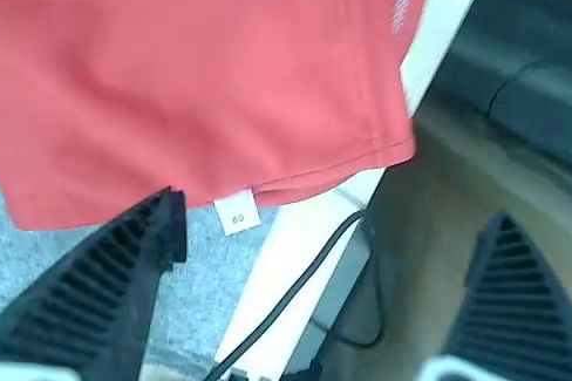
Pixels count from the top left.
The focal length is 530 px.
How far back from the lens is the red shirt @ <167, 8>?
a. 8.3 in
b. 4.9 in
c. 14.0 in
a. 8.3 in
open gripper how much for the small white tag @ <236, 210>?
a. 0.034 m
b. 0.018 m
b. 0.018 m
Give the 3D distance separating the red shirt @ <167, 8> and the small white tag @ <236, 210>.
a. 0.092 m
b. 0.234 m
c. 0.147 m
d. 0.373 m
a. 0.092 m
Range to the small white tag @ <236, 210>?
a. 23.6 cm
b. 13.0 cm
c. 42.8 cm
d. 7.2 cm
a. 23.6 cm
